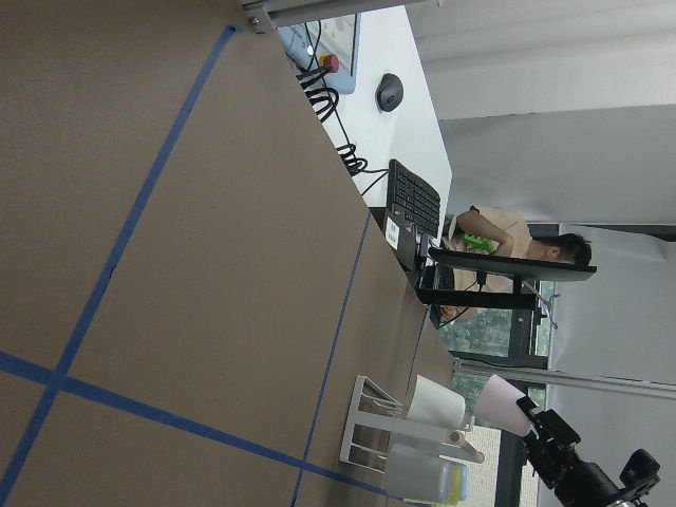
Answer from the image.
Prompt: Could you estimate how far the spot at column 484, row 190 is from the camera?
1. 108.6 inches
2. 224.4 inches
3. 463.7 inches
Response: 1. 108.6 inches

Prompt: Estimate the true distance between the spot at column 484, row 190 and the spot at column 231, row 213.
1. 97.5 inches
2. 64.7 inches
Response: 1. 97.5 inches

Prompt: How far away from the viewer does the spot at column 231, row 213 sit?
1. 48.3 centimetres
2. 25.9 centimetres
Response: 1. 48.3 centimetres

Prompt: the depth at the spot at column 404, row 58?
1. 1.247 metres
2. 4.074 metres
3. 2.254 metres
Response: 1. 1.247 metres

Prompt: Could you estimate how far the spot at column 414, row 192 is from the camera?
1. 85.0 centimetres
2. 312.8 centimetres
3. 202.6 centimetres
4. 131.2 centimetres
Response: 4. 131.2 centimetres

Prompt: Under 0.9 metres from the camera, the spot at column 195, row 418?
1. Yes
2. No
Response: 1. Yes

